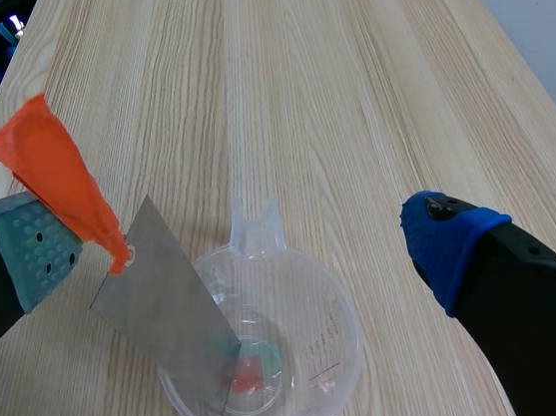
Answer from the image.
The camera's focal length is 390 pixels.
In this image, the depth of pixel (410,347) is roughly 27.3 cm.
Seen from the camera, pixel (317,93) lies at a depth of 40.4 cm.
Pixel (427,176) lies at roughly 36.4 cm from the camera.
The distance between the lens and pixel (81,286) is 26.3 cm.
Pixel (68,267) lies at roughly 10.1 cm from the camera.
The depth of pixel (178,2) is 45.4 cm.
